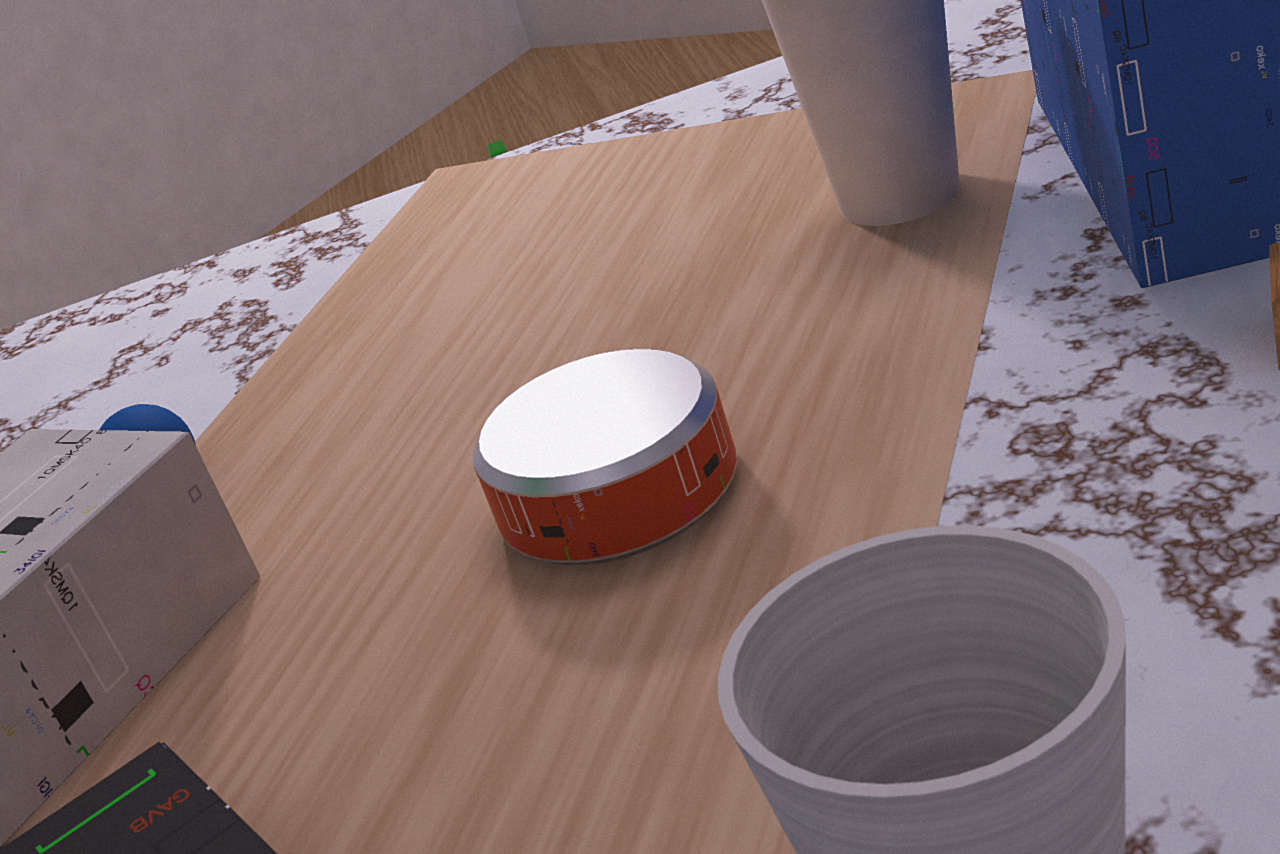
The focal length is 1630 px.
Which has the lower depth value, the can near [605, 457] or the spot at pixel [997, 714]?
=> spot at pixel [997, 714]
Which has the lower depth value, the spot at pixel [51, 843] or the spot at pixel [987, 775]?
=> spot at pixel [987, 775]
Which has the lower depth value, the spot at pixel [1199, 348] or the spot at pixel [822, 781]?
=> spot at pixel [822, 781]
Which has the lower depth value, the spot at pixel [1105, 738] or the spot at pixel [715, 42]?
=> spot at pixel [1105, 738]
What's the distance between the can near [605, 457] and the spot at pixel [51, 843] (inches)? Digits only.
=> 7.6
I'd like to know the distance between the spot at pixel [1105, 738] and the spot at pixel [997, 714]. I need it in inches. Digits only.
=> 2.5
